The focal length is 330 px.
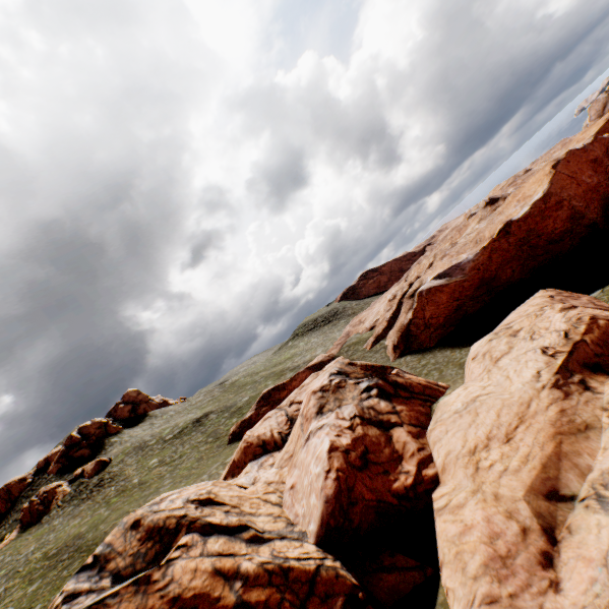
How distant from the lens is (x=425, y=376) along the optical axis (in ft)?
94.7

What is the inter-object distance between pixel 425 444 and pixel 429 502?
108 inches

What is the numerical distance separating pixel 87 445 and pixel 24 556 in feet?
70.0

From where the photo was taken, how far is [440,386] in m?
24.8

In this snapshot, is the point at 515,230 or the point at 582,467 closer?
the point at 582,467

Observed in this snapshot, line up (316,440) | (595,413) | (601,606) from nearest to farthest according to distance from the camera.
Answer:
(601,606) → (595,413) → (316,440)

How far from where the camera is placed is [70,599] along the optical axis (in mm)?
13843

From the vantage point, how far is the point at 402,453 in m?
17.2

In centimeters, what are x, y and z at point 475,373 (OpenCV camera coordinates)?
(1099, 447, 2101)

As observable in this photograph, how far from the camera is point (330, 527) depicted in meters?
14.9

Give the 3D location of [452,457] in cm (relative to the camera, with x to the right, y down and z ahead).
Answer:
(692, 713, 1530)

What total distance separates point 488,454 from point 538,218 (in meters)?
28.6

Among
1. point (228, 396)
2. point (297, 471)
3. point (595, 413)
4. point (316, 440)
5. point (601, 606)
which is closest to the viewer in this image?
point (601, 606)

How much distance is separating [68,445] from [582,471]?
69018 millimetres

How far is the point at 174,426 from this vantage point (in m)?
53.3

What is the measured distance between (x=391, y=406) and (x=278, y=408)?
1692cm

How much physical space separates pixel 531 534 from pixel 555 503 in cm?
141

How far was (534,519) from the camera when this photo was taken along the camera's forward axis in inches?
443

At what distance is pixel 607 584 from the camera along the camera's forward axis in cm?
890

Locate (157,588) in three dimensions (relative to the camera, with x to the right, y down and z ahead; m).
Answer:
(-5.79, 11.16, 12.96)

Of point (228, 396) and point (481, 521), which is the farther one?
point (228, 396)

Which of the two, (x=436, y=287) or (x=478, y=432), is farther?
(x=436, y=287)

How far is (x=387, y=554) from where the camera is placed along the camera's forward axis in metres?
14.0
